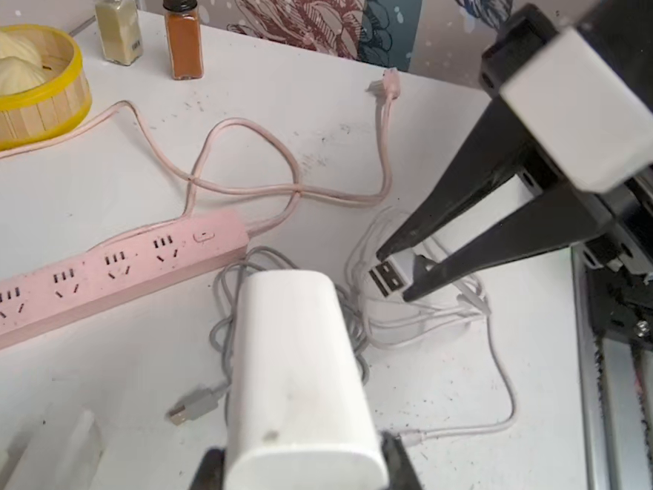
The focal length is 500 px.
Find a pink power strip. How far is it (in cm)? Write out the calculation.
Position in the image: (67, 291)
Opposite edges: (97, 248), (116, 304)
Size in the image = √((116 − 97)² + (304 − 248)²) = 59 px
Actual size ≈ 4.8 cm
Depth = focal length × actual size ÷ size in the image = 500 × 4.8 ÷ 59 = 40.7 cm
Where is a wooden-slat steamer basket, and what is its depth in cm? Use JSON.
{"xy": [7, 121], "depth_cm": 54.7}
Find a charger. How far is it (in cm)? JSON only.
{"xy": [52, 477], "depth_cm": 29.2}
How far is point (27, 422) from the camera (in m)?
0.365
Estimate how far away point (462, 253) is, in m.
0.196
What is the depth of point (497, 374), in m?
0.408
